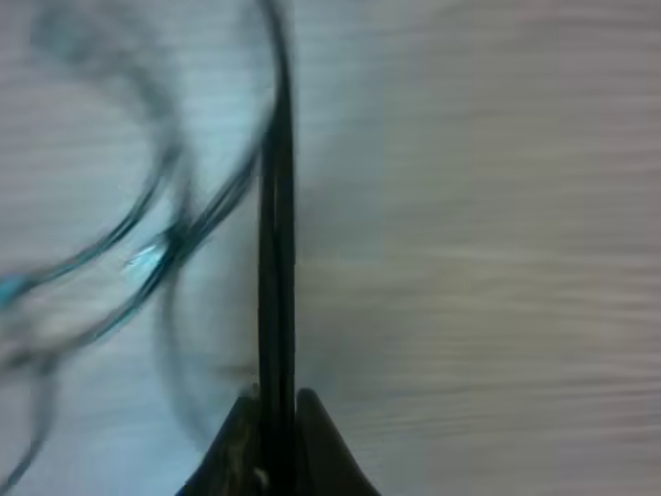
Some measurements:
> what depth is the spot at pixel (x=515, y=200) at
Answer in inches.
9.4 in
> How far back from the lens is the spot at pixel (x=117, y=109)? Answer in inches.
7.7 in
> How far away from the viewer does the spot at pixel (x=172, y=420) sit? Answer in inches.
8.7 in
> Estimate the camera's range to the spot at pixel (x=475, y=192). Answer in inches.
9.2 in
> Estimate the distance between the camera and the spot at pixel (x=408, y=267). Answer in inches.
9.1 in
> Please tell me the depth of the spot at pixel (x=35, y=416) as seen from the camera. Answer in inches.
8.2 in
